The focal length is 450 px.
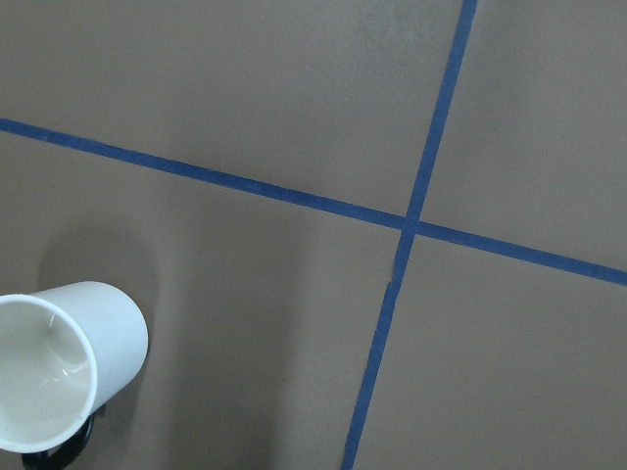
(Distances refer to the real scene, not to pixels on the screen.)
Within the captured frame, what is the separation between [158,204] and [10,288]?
0.14m

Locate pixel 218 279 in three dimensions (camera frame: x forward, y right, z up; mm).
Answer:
(347, -73, -35)

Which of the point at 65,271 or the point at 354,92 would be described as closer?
the point at 354,92

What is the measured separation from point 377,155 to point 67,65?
248 mm

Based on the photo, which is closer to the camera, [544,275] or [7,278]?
[544,275]

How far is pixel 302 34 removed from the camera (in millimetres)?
334

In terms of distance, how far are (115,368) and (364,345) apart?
6.91 inches

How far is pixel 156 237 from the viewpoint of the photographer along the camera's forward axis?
0.35 meters

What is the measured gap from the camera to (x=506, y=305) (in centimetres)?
33.4

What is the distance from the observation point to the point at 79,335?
277mm

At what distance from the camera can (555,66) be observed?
0.32 meters

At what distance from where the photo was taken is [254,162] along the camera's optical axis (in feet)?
1.12

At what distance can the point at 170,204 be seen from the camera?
347 millimetres

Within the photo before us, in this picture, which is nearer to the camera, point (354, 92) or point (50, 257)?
point (354, 92)

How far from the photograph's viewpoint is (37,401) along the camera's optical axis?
314mm

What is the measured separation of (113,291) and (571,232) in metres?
0.34

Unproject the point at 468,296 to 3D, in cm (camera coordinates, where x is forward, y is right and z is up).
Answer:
(33.5, 11.4, -4.6)

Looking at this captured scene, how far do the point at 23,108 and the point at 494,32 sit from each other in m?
0.36

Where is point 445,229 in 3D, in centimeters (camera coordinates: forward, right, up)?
(33.4, 9.6, 0.3)

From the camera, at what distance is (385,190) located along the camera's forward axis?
33.6 centimetres

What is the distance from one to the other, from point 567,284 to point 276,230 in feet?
0.71
